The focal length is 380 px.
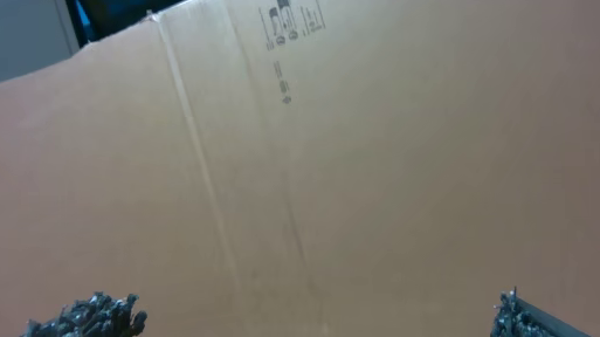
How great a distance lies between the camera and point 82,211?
0.781 metres

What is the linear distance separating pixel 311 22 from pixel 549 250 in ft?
1.762

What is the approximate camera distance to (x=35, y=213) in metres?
0.809

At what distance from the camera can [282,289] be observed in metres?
0.683

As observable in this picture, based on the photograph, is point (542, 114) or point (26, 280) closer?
point (542, 114)

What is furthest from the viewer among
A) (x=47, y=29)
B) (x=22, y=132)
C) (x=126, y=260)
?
(x=47, y=29)

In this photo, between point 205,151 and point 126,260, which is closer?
point 205,151

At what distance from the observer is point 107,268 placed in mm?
772

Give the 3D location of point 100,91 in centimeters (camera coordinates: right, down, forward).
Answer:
(-39.5, -15.2, 76.5)

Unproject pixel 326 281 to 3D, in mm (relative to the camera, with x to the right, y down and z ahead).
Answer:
(48, 199, 663)

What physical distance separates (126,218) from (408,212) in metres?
0.539

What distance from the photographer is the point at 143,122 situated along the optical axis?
743 millimetres

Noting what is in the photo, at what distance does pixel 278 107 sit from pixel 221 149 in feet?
0.434

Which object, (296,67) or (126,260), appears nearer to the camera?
(296,67)

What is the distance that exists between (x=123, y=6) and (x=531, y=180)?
1.571 metres

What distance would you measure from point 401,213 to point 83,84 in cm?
66.6

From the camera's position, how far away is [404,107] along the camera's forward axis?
0.623 m

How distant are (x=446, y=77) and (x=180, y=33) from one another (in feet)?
1.589

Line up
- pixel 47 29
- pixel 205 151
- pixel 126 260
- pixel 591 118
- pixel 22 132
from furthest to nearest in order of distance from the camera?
pixel 47 29, pixel 22 132, pixel 126 260, pixel 205 151, pixel 591 118

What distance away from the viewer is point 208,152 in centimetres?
71.1

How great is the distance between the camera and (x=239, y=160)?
0.697m

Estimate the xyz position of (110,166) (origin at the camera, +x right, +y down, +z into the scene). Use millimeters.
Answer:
(-375, -3, 763)

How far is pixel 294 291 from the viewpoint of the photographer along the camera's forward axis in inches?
26.68
